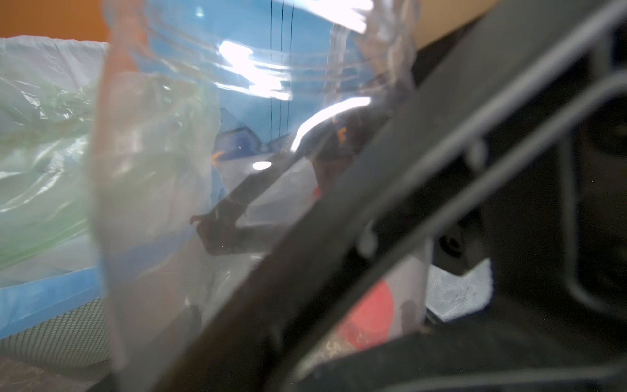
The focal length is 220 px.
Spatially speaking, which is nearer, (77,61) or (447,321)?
(447,321)

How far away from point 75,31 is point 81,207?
1.340 ft

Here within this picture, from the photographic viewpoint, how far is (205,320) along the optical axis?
0.595 ft

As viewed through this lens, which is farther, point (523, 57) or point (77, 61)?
point (77, 61)

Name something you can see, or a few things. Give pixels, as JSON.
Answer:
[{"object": "jar", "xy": [203, 136]}]

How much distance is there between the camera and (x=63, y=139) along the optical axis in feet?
0.328

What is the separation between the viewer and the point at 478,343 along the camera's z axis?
3.1 centimetres

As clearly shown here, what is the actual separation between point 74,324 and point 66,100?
0.762 feet

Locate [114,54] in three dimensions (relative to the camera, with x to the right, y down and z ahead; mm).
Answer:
(-242, -163, 276)

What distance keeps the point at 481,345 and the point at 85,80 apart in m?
0.395

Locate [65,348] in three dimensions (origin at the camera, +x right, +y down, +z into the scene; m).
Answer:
(-0.209, 0.127, 0.190)

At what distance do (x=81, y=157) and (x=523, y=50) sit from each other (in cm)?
15.7

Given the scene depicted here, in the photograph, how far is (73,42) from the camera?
244mm

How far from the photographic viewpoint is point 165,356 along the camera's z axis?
0.070 meters

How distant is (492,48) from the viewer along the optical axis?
3.5 centimetres

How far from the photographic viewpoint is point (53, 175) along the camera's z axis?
96mm

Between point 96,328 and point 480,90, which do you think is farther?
point 96,328

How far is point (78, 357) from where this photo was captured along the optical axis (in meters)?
0.206
